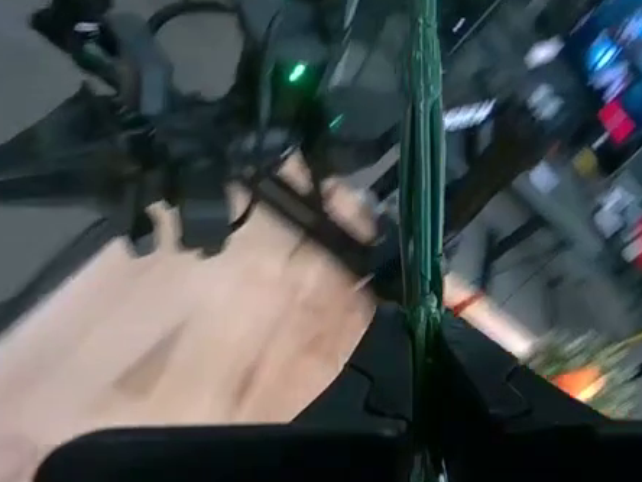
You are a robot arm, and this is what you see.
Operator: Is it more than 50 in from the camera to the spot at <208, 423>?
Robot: no
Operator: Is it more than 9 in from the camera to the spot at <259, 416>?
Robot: yes
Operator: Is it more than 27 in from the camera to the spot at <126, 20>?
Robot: no
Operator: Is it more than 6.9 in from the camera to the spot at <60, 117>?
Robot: yes
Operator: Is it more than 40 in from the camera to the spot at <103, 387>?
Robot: no
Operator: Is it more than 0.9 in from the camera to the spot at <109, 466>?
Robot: yes
